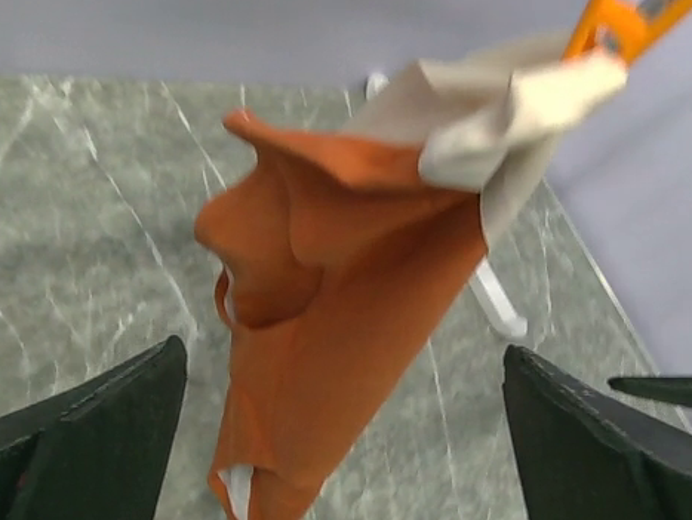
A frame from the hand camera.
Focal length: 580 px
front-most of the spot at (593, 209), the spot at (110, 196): spot at (110, 196)
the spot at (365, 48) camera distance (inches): 27.3
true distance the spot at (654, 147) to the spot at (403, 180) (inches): 31.1
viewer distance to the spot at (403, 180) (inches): 7.6
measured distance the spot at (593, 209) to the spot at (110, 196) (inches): 28.8
